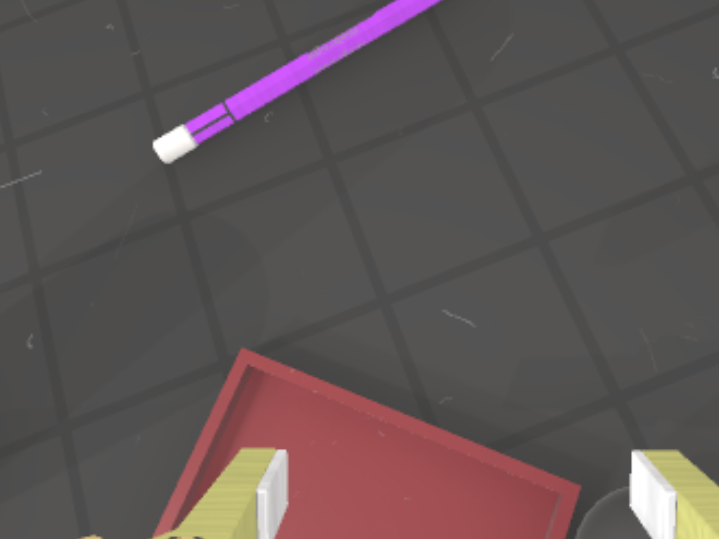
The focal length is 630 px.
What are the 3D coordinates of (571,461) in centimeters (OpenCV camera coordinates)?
(6.7, 6.0, 19.6)

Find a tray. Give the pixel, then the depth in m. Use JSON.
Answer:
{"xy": [376, 537], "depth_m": 0.196}

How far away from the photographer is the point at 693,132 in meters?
0.220

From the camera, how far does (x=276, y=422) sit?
0.211 m

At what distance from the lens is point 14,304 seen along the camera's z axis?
0.797ft

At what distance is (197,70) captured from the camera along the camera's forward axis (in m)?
0.261

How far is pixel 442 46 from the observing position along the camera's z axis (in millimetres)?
246

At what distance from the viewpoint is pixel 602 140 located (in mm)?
224

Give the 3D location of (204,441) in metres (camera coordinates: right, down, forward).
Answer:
(-0.049, 0.054, 0.206)

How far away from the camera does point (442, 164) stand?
232 millimetres

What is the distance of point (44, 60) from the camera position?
0.274 m

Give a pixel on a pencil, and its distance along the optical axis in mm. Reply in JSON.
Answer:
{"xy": [304, 66], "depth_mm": 243}
